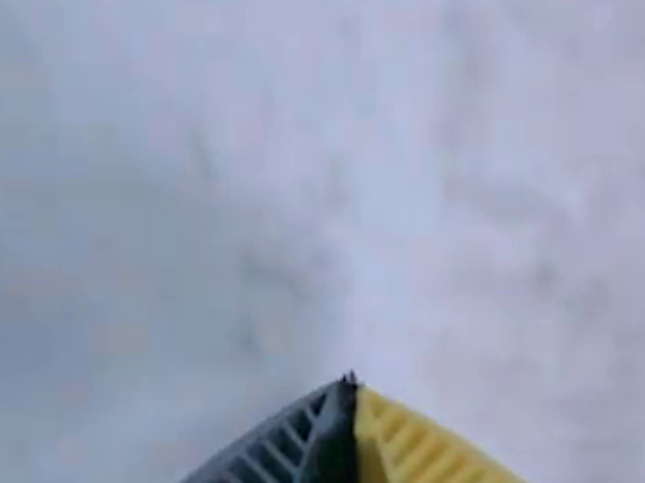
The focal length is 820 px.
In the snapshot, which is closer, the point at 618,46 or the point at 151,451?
the point at 618,46

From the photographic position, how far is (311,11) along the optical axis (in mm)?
119

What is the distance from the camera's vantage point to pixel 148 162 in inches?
5.02

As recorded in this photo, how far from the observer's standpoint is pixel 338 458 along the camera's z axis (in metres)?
0.11

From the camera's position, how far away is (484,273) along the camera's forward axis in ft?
0.41

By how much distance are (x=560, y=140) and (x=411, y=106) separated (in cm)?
2.3

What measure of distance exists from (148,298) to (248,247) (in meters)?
0.02

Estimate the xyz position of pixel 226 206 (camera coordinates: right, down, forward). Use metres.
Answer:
(-0.015, -0.005, 0.128)

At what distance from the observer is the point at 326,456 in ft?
0.36

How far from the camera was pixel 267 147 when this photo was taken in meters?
0.12

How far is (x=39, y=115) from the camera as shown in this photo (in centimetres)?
12.8

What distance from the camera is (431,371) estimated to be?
13.0 centimetres

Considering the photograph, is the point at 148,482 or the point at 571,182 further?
the point at 148,482

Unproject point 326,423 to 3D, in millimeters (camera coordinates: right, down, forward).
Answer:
(0, 25, 114)

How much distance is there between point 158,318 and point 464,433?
0.172 feet

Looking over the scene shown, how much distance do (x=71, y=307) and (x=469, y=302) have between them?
6.3cm
